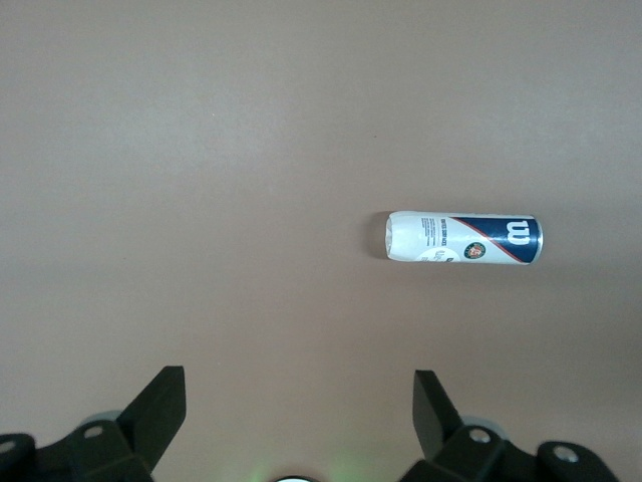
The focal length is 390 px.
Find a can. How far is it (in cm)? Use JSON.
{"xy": [417, 236], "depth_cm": 54.2}
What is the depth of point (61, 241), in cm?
62.1
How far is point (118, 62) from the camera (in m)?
0.566
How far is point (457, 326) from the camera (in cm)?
64.5
